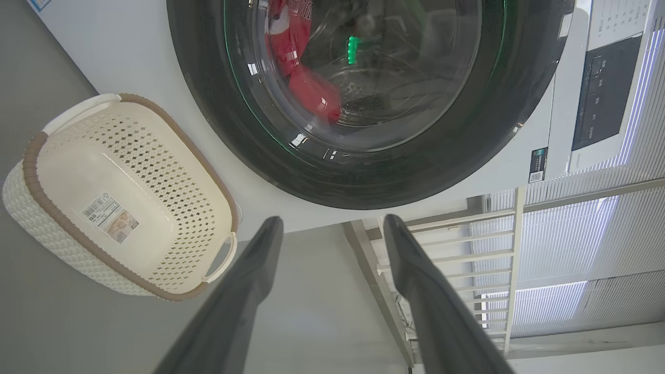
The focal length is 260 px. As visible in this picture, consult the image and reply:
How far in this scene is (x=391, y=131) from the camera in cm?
40.6

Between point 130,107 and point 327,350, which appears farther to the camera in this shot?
point 327,350

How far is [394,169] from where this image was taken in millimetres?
390

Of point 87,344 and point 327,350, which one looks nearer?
point 87,344

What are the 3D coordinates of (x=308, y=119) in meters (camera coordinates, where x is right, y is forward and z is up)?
(-0.039, 0.424, 0.100)

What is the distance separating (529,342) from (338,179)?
8.953 ft

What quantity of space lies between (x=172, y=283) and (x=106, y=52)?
0.374m

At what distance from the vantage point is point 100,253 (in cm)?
27.7

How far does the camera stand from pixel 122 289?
1.117ft

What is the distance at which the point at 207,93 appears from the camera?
350mm

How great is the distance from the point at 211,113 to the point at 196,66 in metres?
0.064

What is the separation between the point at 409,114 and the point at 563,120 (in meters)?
0.215

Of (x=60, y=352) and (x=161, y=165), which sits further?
(x=161, y=165)

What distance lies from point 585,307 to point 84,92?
2806mm

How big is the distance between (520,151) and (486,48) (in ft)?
0.567

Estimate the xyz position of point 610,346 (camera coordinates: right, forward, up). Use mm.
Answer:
(2171, 1834, -1303)

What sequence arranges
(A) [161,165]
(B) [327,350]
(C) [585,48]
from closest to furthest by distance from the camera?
(C) [585,48], (A) [161,165], (B) [327,350]

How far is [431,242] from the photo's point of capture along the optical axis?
1.530 metres

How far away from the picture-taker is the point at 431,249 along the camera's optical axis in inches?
61.25

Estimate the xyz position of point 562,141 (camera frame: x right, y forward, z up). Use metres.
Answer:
(0.344, 0.371, 0.059)

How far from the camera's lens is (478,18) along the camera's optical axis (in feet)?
0.972

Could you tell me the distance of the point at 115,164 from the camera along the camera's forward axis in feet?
1.423

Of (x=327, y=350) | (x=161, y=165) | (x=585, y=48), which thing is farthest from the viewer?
(x=327, y=350)
